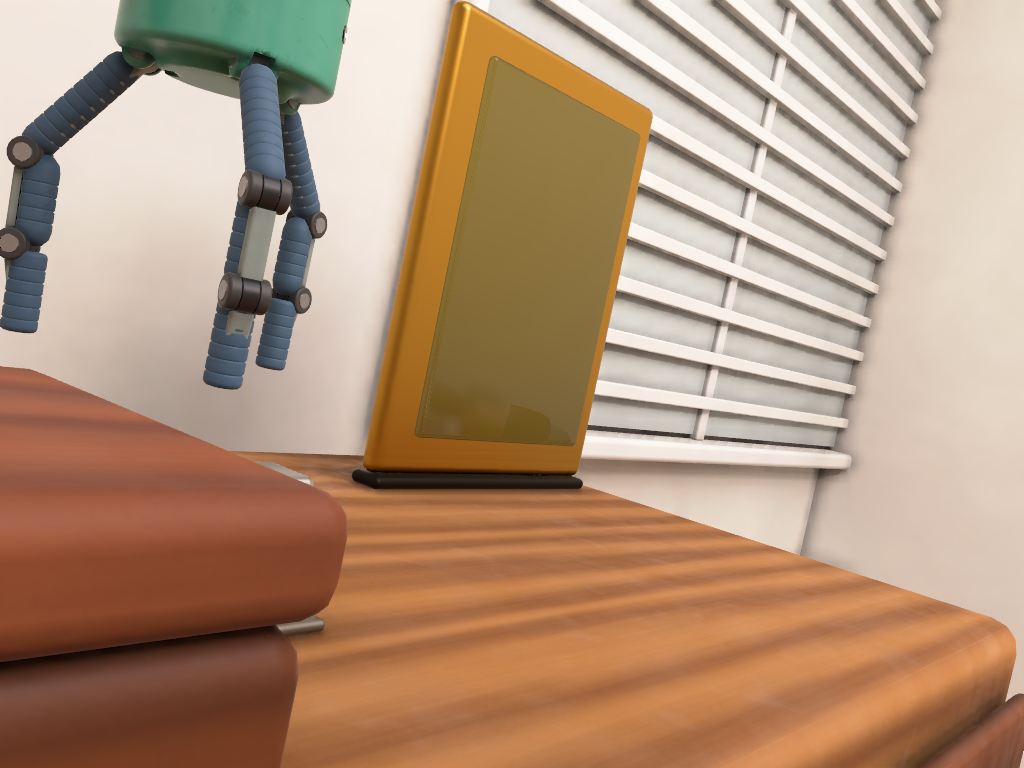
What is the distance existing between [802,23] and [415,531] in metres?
1.504

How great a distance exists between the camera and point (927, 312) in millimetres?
2166

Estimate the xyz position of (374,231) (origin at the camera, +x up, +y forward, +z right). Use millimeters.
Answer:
(176, 1108, -159)

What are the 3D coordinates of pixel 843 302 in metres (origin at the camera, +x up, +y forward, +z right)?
(0.182, 2.148, 0.741)

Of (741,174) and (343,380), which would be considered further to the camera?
(741,174)

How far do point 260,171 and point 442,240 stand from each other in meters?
0.312

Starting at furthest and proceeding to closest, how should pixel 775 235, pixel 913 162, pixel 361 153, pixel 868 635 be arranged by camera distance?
pixel 913 162
pixel 775 235
pixel 361 153
pixel 868 635

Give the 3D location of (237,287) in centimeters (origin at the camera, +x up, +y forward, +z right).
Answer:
(3.9, 38.3, -11.0)

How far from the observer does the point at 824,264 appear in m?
1.978

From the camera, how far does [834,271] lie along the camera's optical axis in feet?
6.641

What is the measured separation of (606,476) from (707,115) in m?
0.612

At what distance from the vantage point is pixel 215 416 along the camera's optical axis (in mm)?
994

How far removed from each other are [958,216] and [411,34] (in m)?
1.526

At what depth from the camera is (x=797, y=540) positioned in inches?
89.53

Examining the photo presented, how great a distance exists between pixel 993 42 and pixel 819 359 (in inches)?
31.63

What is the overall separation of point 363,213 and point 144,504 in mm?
948

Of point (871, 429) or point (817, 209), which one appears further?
point (871, 429)

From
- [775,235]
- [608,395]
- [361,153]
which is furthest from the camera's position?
[775,235]

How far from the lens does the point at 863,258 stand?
2187mm

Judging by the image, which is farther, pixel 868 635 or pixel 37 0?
pixel 37 0

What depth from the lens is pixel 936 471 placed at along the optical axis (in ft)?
6.973

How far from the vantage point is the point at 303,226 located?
0.516 meters

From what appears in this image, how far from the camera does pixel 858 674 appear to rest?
1.553 feet
